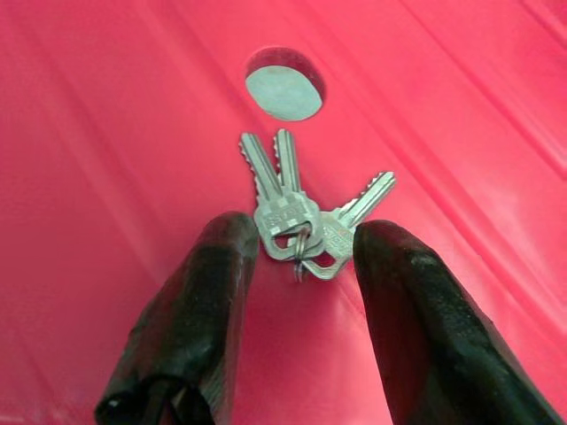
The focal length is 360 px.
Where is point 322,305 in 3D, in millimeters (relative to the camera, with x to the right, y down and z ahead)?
(13, 30, 111)

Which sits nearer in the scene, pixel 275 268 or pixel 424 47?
pixel 275 268

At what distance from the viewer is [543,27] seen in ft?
0.518

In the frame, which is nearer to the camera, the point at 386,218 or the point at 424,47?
the point at 386,218

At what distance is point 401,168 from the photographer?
0.129 metres

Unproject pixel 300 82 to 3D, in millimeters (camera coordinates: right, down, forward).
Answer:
(8, -49, 140)

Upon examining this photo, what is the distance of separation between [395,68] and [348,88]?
2.3 cm

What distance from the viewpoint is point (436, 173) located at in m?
0.129

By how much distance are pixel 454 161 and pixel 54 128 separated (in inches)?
5.56

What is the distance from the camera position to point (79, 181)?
114 mm

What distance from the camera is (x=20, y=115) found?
4.71 inches

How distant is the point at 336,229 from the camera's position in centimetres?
11.5

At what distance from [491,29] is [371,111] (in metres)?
0.074

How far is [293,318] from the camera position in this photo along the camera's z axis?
10.9cm

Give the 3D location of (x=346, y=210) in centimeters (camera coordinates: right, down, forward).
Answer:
(2.2, 0.0, 11.8)

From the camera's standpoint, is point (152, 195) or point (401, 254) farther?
point (152, 195)

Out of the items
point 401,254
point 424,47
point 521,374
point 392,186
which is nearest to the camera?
point 521,374

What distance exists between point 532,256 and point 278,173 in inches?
3.69

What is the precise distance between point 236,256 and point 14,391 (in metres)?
0.076

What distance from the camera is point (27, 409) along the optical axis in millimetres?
95

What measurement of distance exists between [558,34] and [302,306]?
0.166m

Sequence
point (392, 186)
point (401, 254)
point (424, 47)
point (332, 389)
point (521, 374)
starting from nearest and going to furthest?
point (521, 374) → point (401, 254) → point (332, 389) → point (392, 186) → point (424, 47)

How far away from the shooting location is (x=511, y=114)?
0.464 feet
